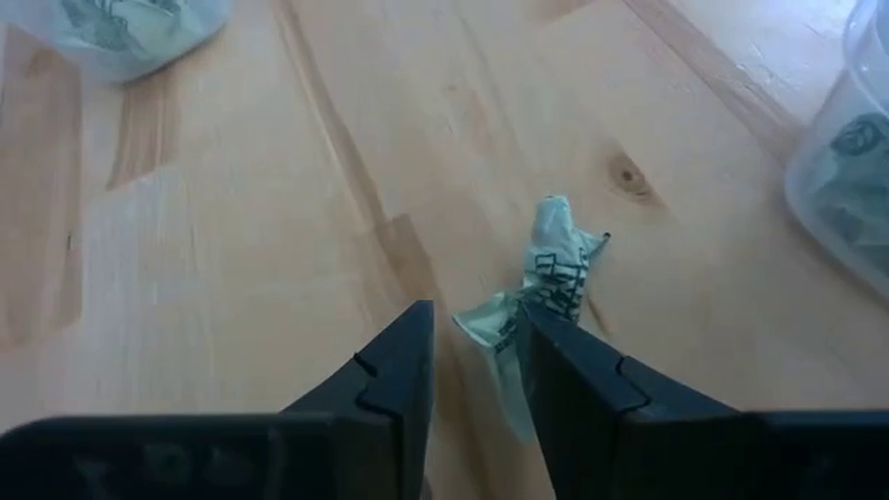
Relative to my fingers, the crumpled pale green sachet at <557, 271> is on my right.
